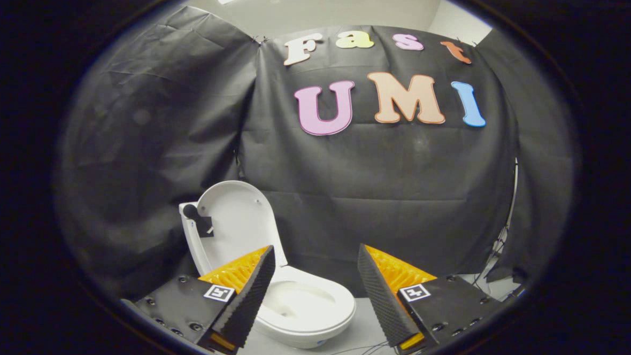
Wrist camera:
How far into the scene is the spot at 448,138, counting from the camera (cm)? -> It's roughly 55.6cm from the lens.
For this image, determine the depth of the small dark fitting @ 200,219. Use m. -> About 0.432m from the camera.
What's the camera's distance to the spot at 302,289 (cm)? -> Somewhere near 49.0cm.
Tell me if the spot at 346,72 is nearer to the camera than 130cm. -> yes
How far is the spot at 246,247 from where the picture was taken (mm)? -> Depth: 556mm.
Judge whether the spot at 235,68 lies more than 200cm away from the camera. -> no
